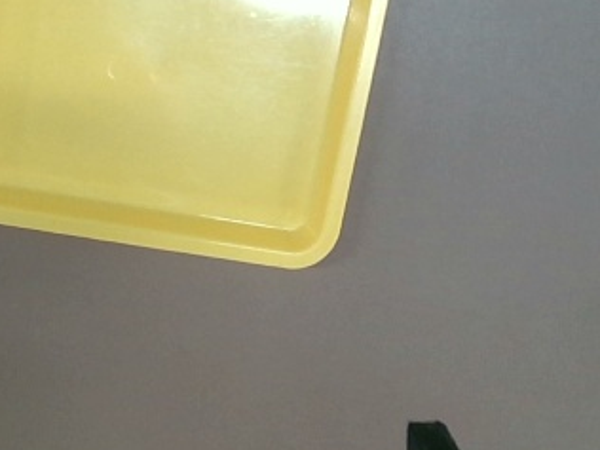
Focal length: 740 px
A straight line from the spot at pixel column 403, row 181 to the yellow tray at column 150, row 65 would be 229 mm long.
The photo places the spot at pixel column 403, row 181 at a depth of 623 mm.
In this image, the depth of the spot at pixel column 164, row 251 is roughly 611 mm.
